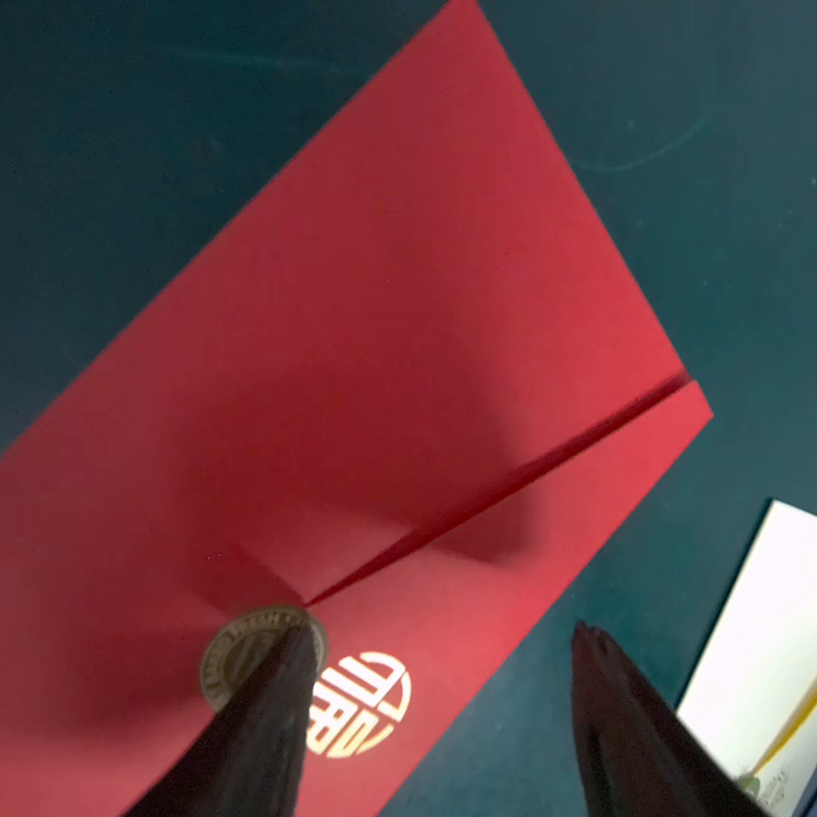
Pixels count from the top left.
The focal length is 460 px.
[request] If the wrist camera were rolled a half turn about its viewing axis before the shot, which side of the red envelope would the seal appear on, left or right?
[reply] right
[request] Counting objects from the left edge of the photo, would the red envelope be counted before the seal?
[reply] no
